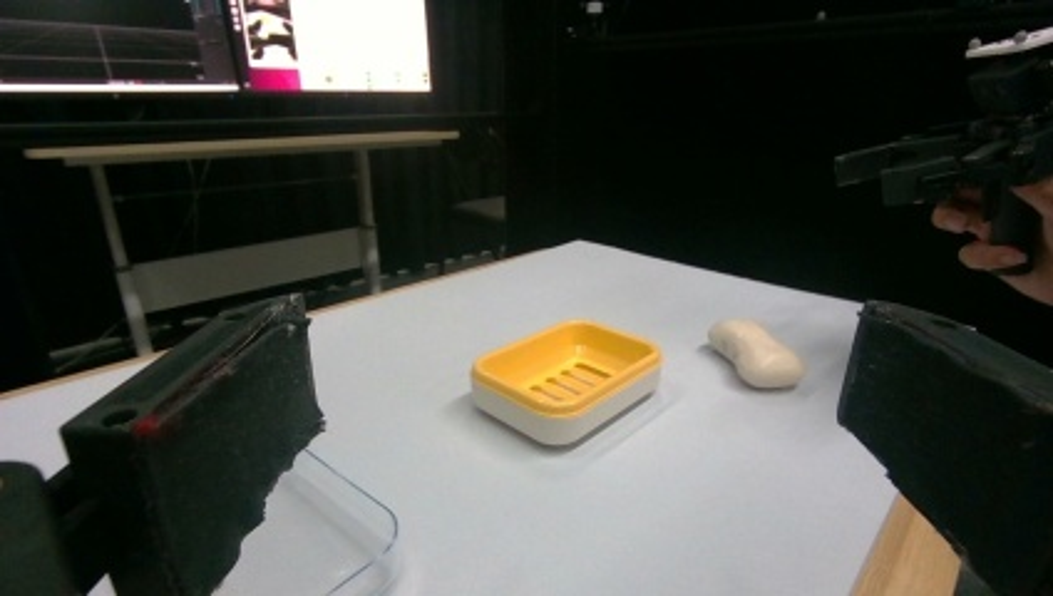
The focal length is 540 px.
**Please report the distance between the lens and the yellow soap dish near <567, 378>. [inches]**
16.3 in, roughly.

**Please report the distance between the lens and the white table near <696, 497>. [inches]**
11.9 in, roughly.

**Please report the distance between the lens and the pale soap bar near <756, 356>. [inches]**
16.3 in, roughly.

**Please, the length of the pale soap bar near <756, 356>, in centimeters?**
It's 8.5 cm long.

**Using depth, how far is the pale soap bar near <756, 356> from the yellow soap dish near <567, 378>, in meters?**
About 0.147 m apart.

